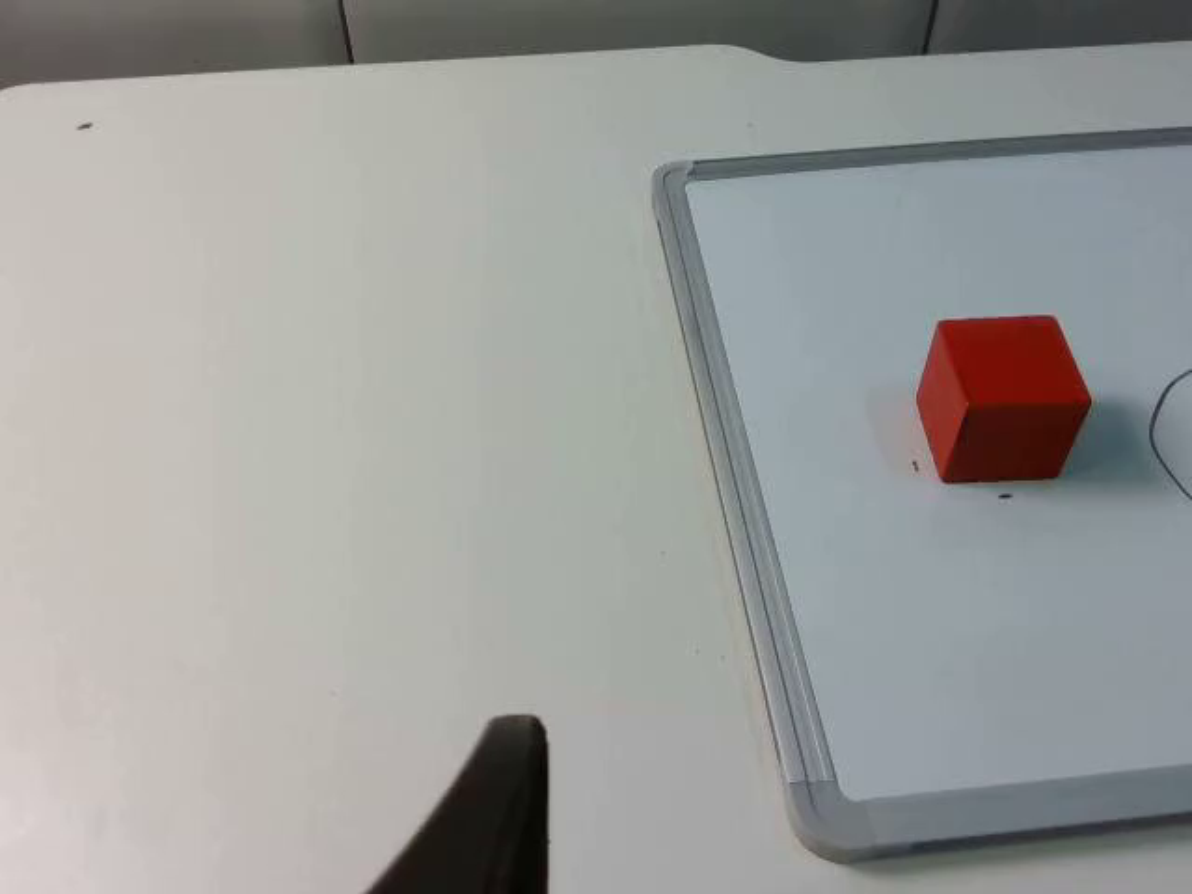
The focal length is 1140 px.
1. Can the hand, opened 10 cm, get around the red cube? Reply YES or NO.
YES
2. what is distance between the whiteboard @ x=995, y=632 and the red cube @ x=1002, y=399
9.0 cm
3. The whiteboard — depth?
43.9 cm
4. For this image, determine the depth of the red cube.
44.4 cm
